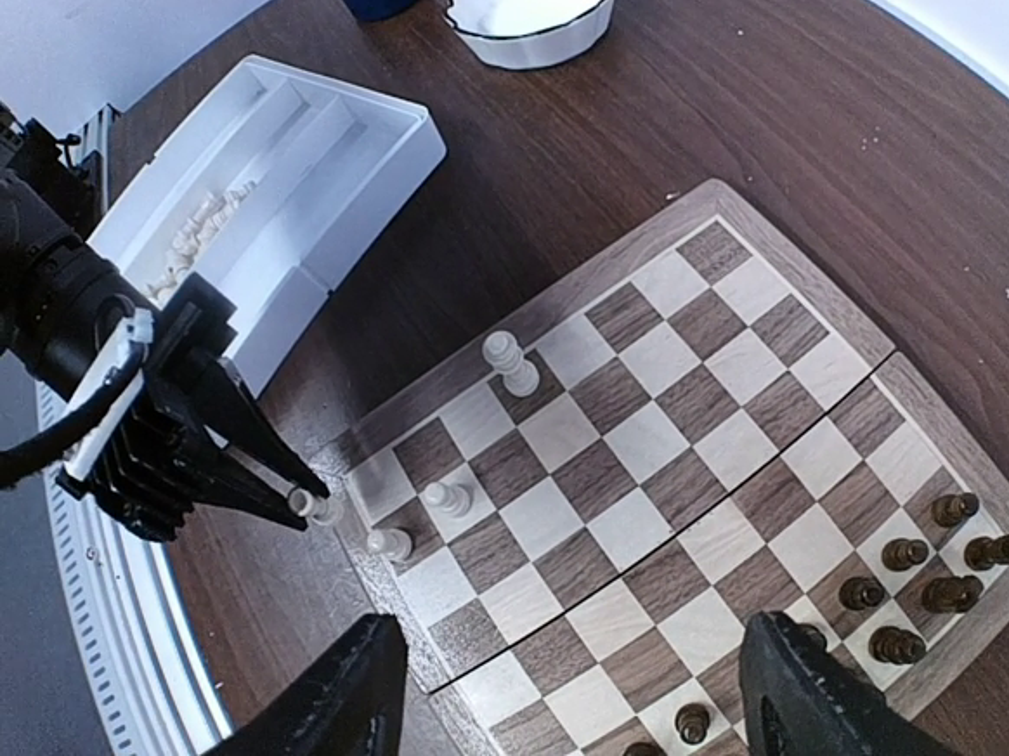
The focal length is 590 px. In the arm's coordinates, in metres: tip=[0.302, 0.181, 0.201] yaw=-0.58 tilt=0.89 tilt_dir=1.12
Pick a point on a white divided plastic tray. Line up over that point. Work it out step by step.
White divided plastic tray: at (337, 153)
Where the gripper would land: (633, 623)
Offset right in the picture ≈ -0.211 m
Offset up in the picture ≈ 0.328 m
Picture right, in the arm's axes = (cos(yaw), sin(yaw)) = (cos(-0.58), sin(-0.58)) = (0.836, -0.548)
Picture up, in the arm's axes = (-sin(yaw), cos(yaw)) = (0.548, 0.836)
Move = offset right * picture right + offset up * picture up = -0.211 * (0.836, -0.548) + 0.328 * (0.548, 0.836) = (0.003, 0.390) m
Goal = tip + move = (0.302, 0.181) + (0.003, 0.390) = (0.305, 0.571) m
Distance to move = sqrt(0.003^2 + 0.390^2) = 0.390 m
Lined up before moving (within 0.02 m)? 0.390 >= 0.02, so no
